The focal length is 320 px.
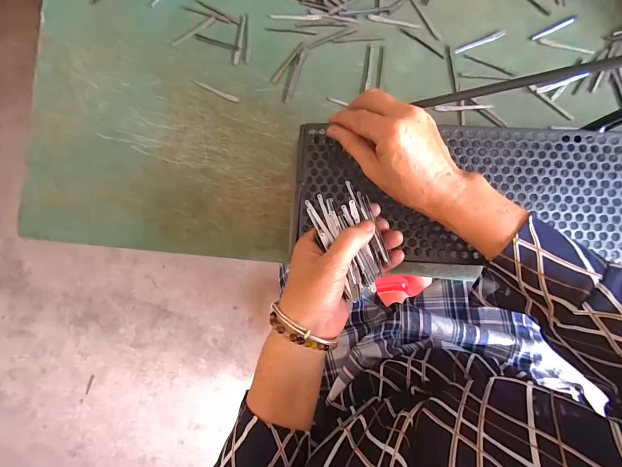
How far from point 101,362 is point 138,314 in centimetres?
22.6

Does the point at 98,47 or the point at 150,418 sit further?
the point at 150,418

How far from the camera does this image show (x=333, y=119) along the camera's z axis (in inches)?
11.54

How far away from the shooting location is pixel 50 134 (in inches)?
16.33

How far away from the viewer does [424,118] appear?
25.0 cm

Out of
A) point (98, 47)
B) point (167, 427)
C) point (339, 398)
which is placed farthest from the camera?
point (167, 427)

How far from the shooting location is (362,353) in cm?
41.5

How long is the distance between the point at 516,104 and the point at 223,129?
1.249 feet

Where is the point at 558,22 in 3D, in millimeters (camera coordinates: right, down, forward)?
(313, -267, 399)

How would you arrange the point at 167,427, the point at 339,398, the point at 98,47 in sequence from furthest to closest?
1. the point at 167,427
2. the point at 98,47
3. the point at 339,398

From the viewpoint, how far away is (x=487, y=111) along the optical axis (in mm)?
398

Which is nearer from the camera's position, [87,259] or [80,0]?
[80,0]

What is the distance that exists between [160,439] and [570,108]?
1.294 meters

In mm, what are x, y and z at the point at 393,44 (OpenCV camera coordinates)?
(106, -244, 408)

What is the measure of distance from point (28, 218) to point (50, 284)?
33.68 inches

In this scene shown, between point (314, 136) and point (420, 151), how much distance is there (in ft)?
0.422

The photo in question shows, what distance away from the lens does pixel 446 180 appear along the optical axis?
261 mm

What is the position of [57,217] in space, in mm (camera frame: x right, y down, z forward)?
(-337, -21, 420)

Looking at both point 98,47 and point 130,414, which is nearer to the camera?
point 98,47

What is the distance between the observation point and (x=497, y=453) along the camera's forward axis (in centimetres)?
21.2

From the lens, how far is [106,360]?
3.490ft

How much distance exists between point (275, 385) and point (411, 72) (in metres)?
0.395

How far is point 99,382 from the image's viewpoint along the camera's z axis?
41.50 inches
